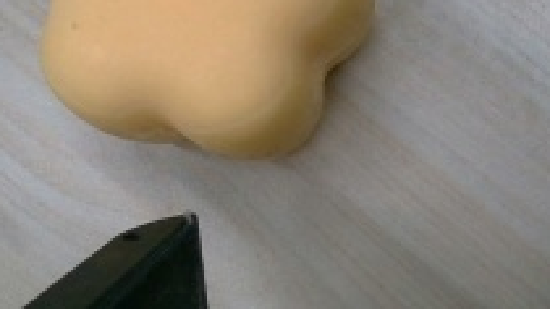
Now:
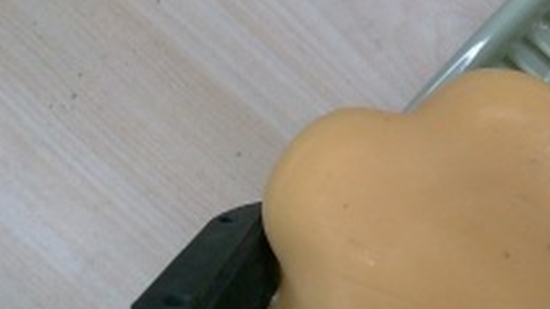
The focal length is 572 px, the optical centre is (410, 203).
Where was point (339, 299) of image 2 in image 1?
moved
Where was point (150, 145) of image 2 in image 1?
out of view
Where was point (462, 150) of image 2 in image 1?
out of view
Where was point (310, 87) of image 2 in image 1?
out of view
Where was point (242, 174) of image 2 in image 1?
out of view
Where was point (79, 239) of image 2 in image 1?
out of view
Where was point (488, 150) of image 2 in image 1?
out of view
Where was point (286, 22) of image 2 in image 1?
out of view
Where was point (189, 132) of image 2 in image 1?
out of view
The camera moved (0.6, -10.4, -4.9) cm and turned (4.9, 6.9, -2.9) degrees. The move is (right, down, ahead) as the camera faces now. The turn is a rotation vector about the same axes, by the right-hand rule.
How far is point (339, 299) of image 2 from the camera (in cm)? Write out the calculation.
In image 1: it moved, so can't triangulate
Estimated depth ≈ 7.5 cm
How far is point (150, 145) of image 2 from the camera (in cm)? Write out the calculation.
In image 1: out of view, so can't triangulate
Estimated depth ≈ 19.1 cm
